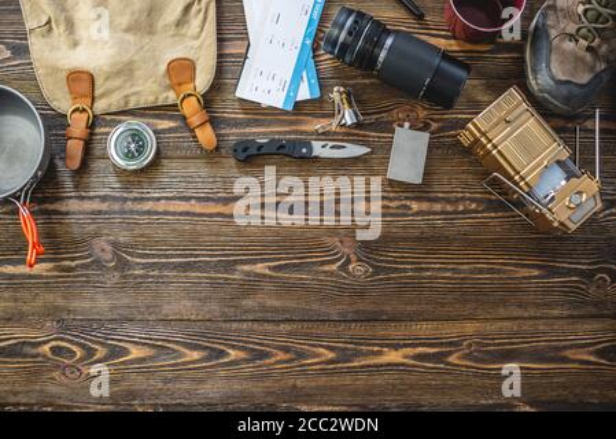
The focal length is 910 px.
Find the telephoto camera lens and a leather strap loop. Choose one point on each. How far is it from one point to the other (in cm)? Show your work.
Telephoto camera lens: pixel (397, 58), depth ≈ 115.9 cm
Leather strap loop: pixel (78, 115), depth ≈ 119.7 cm
Gap across the image ≈ 41.9 cm
Depth gap = 119.7 - 115.9 = 3.8 cm
Total distance = sqrt(gap across the image^2 + depth gap^2) = sqrt(41.9^2 + 3.8^2) = 42.1 cm
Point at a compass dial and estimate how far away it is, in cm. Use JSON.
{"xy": [132, 146], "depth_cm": 119.9}
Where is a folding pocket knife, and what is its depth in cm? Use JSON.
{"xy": [298, 150], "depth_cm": 119.4}
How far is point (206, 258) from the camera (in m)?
1.21
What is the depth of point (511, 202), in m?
1.20
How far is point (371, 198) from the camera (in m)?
1.21
